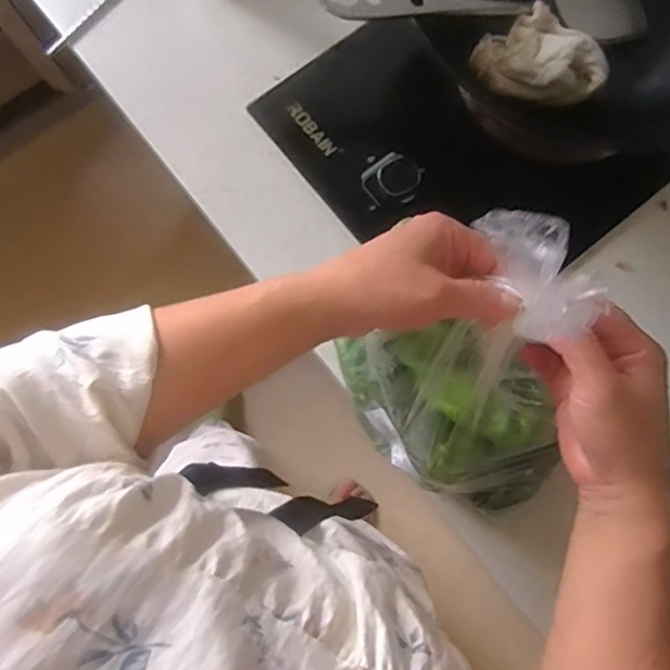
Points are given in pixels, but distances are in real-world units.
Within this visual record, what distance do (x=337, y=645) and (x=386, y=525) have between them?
1055 millimetres

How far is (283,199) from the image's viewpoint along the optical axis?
1.952ft

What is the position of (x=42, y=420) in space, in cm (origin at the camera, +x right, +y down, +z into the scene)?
(-13.9, 4.1, 31.6)

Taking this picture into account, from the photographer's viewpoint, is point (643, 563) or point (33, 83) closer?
point (643, 563)

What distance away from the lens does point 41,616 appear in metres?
0.211

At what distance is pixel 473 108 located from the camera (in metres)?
0.608

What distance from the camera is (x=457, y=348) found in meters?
0.374

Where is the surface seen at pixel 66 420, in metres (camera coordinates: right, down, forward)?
(-0.129, 0.041, 0.318)

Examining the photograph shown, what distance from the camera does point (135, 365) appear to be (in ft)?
1.074

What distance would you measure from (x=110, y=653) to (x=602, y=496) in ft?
0.787

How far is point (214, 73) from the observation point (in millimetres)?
625

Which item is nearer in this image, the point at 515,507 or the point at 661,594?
the point at 661,594

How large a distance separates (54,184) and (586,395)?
147.5cm

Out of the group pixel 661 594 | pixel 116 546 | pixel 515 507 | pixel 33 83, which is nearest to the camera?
pixel 116 546

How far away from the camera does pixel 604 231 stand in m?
0.574

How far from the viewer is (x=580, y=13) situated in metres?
0.554

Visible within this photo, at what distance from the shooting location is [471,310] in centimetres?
33.4

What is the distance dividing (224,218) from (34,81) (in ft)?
3.238

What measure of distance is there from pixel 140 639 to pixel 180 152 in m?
0.483

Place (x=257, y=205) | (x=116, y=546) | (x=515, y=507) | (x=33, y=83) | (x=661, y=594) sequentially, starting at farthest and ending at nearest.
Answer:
(x=33, y=83), (x=257, y=205), (x=515, y=507), (x=661, y=594), (x=116, y=546)

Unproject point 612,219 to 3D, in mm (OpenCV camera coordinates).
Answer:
(259, -107, 572)

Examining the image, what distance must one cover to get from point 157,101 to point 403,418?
403mm

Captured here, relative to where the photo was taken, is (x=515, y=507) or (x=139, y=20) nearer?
(x=515, y=507)
